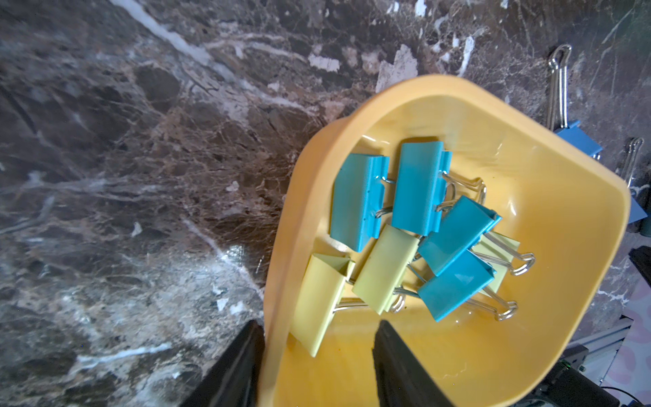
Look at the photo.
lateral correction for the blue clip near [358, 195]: Right
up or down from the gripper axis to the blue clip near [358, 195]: Up
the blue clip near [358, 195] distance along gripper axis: 2.1in
